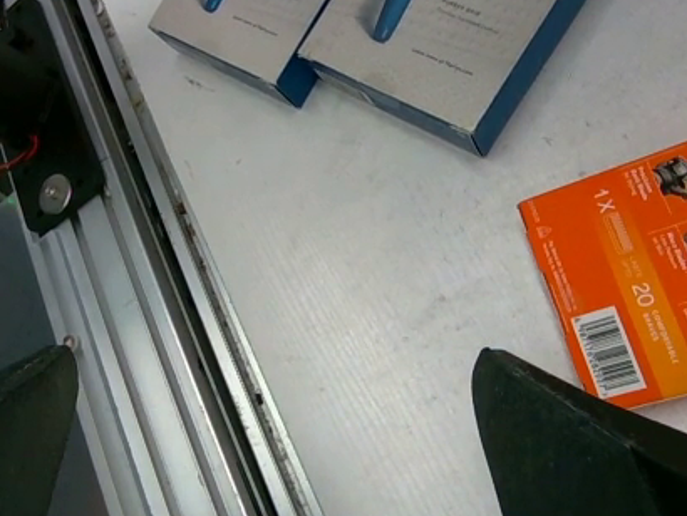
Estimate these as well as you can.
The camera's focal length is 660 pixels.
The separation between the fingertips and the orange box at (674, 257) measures 20 centimetres.
